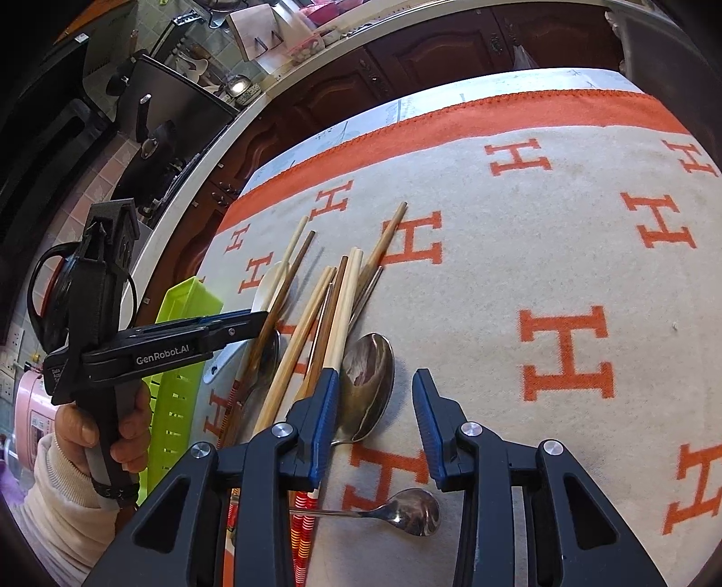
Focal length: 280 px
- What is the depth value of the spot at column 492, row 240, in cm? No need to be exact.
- Estimated at 15 cm.
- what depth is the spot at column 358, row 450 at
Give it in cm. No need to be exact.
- 14 cm.
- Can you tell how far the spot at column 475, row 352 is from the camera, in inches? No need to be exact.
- 5 in or so.
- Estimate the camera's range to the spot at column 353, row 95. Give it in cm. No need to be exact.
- The depth is 66 cm.
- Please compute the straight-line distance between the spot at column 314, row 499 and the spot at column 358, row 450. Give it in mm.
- 40 mm
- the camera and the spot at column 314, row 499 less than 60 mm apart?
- No
